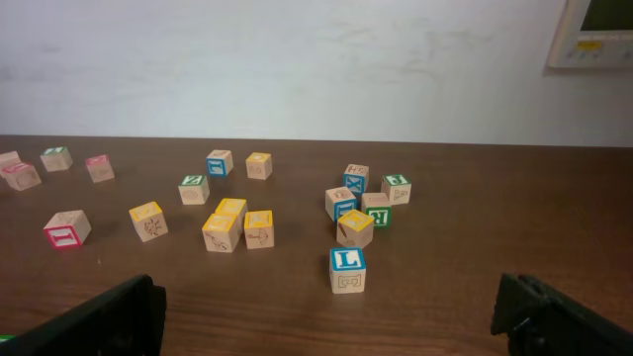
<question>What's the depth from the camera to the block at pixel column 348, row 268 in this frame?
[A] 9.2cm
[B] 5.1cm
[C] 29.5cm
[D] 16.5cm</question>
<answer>C</answer>
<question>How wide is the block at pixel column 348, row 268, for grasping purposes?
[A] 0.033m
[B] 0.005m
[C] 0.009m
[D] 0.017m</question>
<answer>A</answer>
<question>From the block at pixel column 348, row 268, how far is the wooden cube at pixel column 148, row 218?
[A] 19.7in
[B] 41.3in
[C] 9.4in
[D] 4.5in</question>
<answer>C</answer>
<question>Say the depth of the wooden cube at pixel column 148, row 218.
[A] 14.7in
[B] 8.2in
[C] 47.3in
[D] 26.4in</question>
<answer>A</answer>
